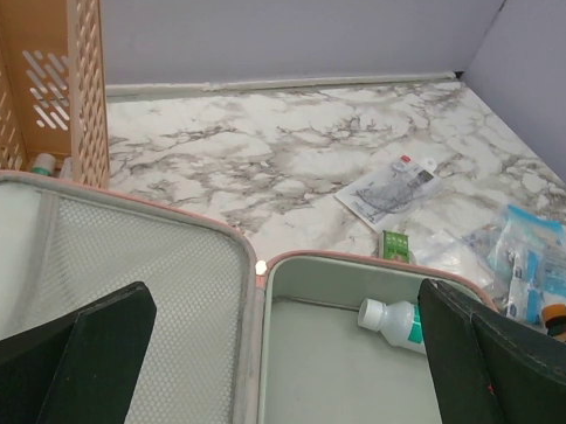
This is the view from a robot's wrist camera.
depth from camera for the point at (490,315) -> 104 mm
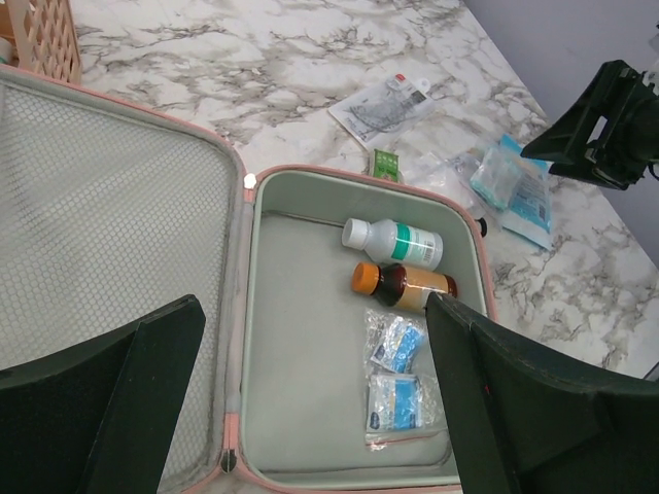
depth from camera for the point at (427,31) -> 689 mm
